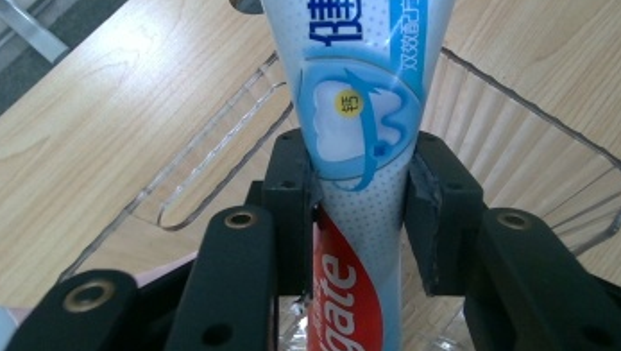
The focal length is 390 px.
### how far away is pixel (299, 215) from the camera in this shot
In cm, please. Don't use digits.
Eight centimetres.

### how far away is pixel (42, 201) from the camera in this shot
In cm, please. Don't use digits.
Twenty-four centimetres.

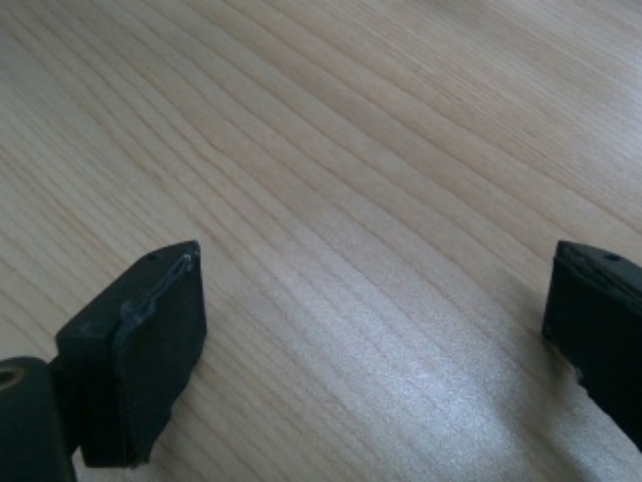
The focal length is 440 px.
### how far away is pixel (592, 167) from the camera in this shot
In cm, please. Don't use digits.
Twelve centimetres.

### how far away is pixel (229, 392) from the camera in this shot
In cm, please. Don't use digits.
Ten centimetres.

